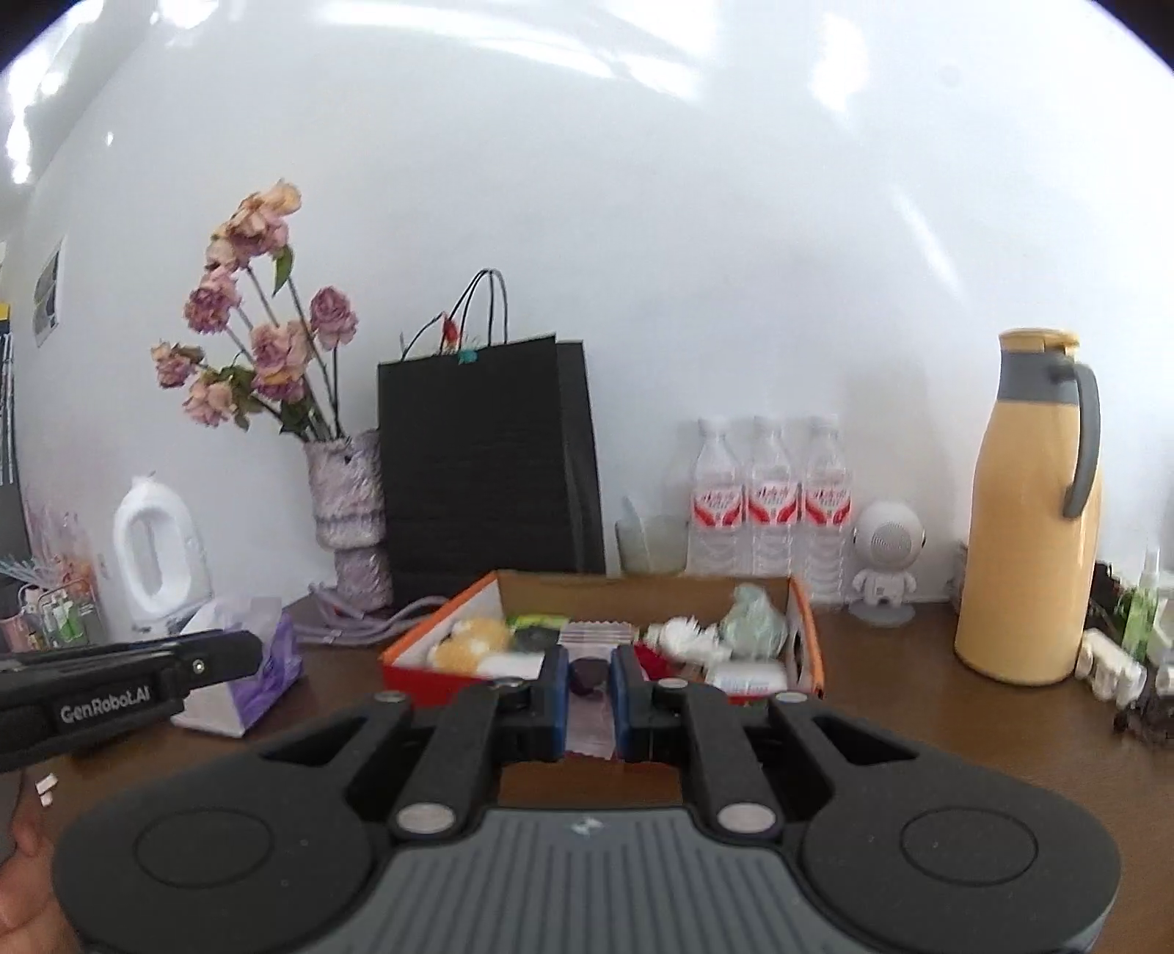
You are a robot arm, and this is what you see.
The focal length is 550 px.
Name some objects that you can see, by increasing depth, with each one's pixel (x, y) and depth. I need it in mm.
1. yellow thermos jug: [1036, 503]; 345 mm
2. pink artificial flower: [255, 229]; 407 mm
3. pink artificial flower: [283, 199]; 425 mm
4. white plastic jug: [158, 549]; 486 mm
5. pink artificial flower: [221, 280]; 486 mm
6. pink artificial flower: [206, 310]; 504 mm
7. pink artificial flower: [221, 252]; 507 mm
8. white robot figurine: [888, 537]; 528 mm
9. pink artificial flower: [276, 349]; 537 mm
10. pink artificial flower: [333, 320]; 550 mm
11. clear plastic water bottle: [826, 489]; 556 mm
12. pink artificial flower: [209, 404]; 563 mm
13. pink artificial flower: [281, 385]; 564 mm
14. orange cardboard box: [640, 602]; 567 mm
15. clear plastic water bottle: [773, 484]; 572 mm
16. black paper bag: [489, 463]; 599 mm
17. pink artificial flower: [174, 365]; 600 mm
18. clear plastic water bottle: [717, 547]; 605 mm
19. clear plastic cup: [657, 544]; 644 mm
20. textured flower vase: [345, 481]; 662 mm

